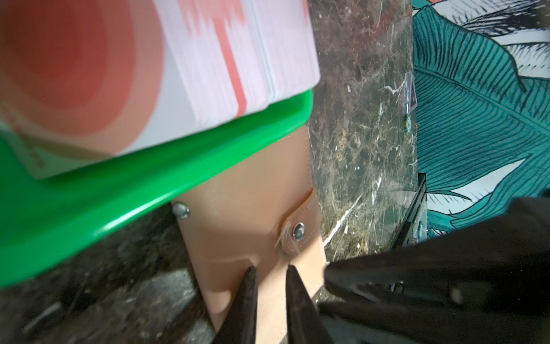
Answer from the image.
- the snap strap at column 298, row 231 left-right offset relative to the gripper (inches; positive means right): +0.6
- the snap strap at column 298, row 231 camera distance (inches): 4.2
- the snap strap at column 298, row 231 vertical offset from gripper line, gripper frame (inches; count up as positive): +0.4
